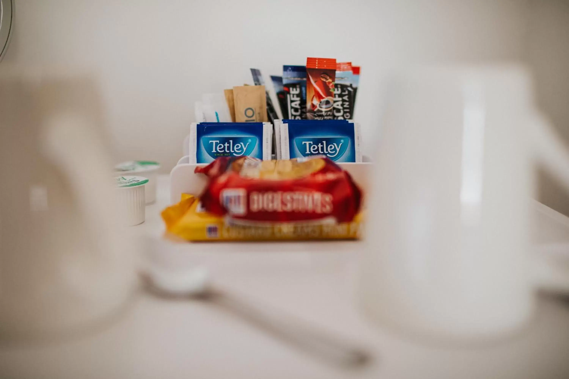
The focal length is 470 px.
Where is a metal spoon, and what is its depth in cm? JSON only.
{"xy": [256, 315], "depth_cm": 21.4}
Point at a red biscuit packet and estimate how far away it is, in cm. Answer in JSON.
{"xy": [279, 191], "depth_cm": 28.6}
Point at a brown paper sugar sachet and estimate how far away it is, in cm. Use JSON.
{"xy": [250, 104], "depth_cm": 48.0}
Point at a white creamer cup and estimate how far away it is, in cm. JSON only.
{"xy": [131, 199], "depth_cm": 34.7}
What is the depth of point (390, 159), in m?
0.191
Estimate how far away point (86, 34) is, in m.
0.582
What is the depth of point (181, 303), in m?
0.220
